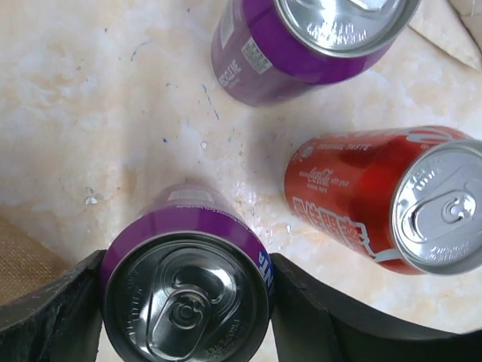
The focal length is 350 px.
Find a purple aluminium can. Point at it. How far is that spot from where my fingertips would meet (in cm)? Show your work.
Where the fingertips would meet: at (191, 261), depth ≈ 14.9 cm
Purple aluminium can: at (187, 274), depth ≈ 11.3 cm
Forward = object depth − fingertip depth = 11.3 − 14.9 = -3.6 cm
Right of the fingertips ≈ 0.0 cm
Down from the fingertips ≈ -0.1 cm
Straight-line distance = √(forward² + right² + down²) = √((-3.6)² + 0.0² + (-0.1)²) = 3.6 cm
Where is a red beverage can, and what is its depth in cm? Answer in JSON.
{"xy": [395, 194], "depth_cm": 12.9}
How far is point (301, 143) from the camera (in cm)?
23.8
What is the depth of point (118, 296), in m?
0.113
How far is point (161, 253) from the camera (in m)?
0.111
